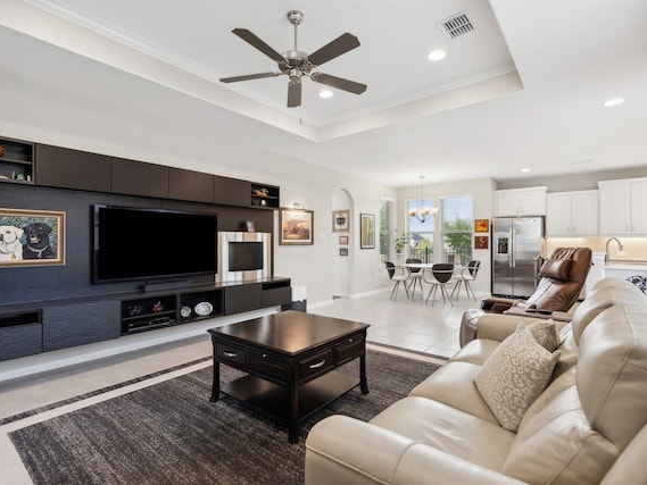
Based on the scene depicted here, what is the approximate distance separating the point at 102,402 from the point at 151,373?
0.59 meters

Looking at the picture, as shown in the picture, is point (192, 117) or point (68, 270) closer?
point (68, 270)

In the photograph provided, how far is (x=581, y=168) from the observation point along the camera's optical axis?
6.87 meters

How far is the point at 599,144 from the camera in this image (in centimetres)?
523

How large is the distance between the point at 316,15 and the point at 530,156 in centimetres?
493

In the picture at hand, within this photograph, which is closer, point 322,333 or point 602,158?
point 322,333

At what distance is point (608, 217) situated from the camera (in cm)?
674

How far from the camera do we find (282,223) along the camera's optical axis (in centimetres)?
562

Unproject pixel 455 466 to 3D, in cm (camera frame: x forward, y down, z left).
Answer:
(85, 57, -33)

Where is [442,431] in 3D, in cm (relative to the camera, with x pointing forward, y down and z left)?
(135, 76, -48)

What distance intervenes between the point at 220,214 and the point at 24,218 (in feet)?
6.77

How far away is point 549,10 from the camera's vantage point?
2.21 m

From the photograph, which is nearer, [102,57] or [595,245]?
[102,57]

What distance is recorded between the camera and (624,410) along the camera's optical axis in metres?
0.76

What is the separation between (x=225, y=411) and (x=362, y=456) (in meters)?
1.80

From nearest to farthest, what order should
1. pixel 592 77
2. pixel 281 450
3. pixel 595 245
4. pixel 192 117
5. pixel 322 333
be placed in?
1. pixel 281 450
2. pixel 322 333
3. pixel 592 77
4. pixel 192 117
5. pixel 595 245

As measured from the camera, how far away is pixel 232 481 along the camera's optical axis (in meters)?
1.75

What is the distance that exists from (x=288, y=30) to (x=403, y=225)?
694 centimetres

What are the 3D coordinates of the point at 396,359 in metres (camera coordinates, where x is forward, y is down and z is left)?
(3.48, 1.21, -0.75)

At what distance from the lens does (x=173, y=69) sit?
3263 millimetres

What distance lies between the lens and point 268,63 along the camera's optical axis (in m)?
3.28

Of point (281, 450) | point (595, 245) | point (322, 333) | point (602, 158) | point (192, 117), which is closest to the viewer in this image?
point (281, 450)

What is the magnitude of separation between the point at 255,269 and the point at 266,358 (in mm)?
2910
